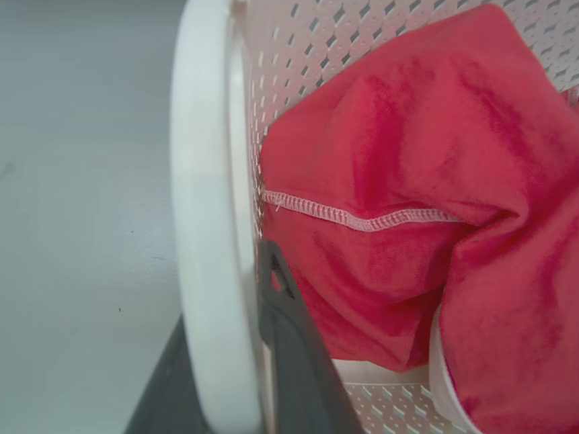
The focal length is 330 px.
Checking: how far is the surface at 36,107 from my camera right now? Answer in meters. 0.223
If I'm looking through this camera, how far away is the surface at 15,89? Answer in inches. 8.7
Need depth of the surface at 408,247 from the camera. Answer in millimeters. 145
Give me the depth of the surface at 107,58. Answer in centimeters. 23.2
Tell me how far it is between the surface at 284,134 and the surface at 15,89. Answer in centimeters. 21.9
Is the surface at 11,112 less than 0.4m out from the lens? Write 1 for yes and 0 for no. 1
